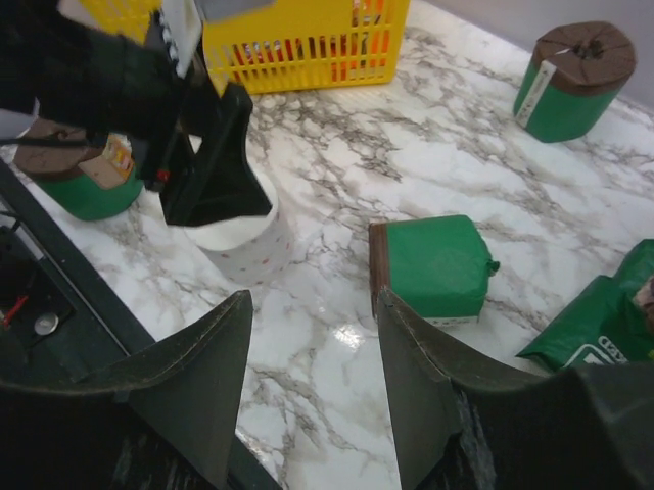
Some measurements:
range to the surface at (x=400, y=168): 57.2 centimeters.
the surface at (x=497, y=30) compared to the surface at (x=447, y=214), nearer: The surface at (x=447, y=214).
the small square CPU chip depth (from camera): Not found.
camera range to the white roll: 41.6 centimeters.
